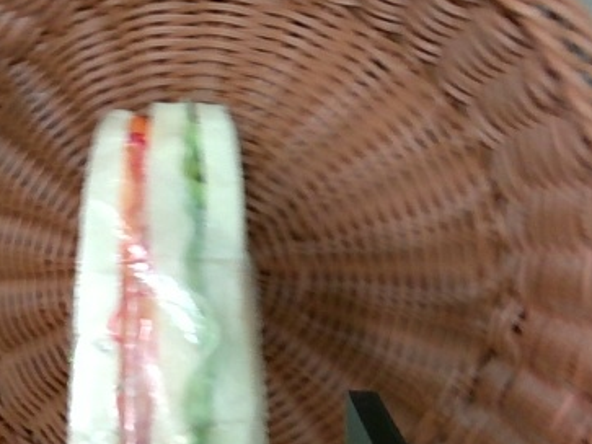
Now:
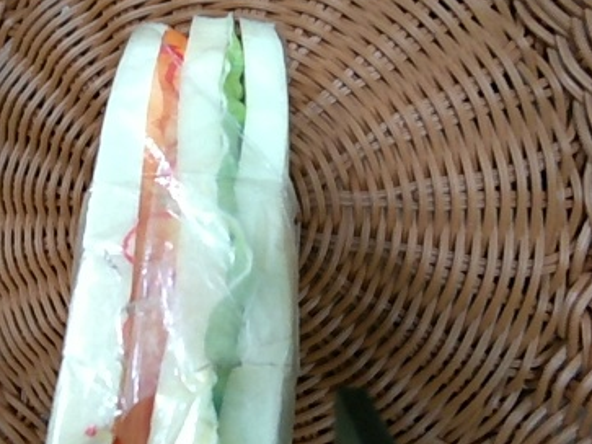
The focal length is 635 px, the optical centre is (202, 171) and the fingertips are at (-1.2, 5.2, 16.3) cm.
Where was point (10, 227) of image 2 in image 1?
[8, 291]
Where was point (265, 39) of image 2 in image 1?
[218, 122]
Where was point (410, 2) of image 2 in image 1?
[341, 72]
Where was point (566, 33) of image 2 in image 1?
[476, 95]
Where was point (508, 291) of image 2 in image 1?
[447, 316]
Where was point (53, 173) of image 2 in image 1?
[42, 242]
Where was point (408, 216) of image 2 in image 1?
[356, 260]
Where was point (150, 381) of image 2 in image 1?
out of view
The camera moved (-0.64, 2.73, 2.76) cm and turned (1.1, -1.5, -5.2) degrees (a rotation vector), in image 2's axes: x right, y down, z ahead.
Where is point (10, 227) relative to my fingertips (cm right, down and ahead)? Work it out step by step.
Same point in image 1: (8, 291)
Lens distortion: small
With the camera's turn undone = (8, 291) rotated by (-1.1, 1.5, 5.2) degrees = (15, 285)
Shift in y = 285 - 227 = 58 px
Pixels from centre = 285 - 171 = 114 px
Depth = (focal length × move down - pixels from centre × move ahead) / shift = (635 × 2.73 - 114 × 2.76) / 58 = (1733.55 - 314.64) / 58 = 1418.91 / 58 = 24.5 cm
Right of the camera = (x - centre x) × depth / focal length = (10 - 202) × 24.5 / 635 = -7.4 cm
Down from the camera = (y - centre y) × depth / focal length = (227 - 171) × 24.5 / 635 = 2.2 cm
Offset = (right, down, depth) - fingertips = (-7.4, 2.2, 24.5) - (-1.2, 5.2, 16.3) = (-6.2, -3.0, 8.2) cm
Between the fingers? no
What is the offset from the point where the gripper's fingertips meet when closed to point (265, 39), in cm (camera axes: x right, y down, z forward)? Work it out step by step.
Same point in image 1: (218, 122)
Lens distortion: small
With the camera's turn undone = (218, 122) rotated by (-1.1, 1.5, 5.2) degrees = (238, 137)
Shift in y = 137 - 39 = 98 px
Pixels from centre = 137 - 171 = -34 px
Depth = (focal length × move down - pixels from centre × move ahead) / shift = (635 × 2.73 - (-34) × 2.76) / 98 = (1733.55 - (-93.84)) / 98 = 1827.39 / 98 = 18.6 cm
Right of the camera = (x - centre x) × depth / focal length = (265 - 202) × 18.6 / 635 = 1.8 cm
Down from the camera = (y - centre y) × depth / focal length = (39 - 171) × 18.6 / 635 = -3.9 cm
Offset = (right, down, depth) - fingertips = (1.8, -3.9, 18.6) - (-1.2, 5.2, 16.3) = (3.0, -9.1, 2.3) cm
Between the fingers? no
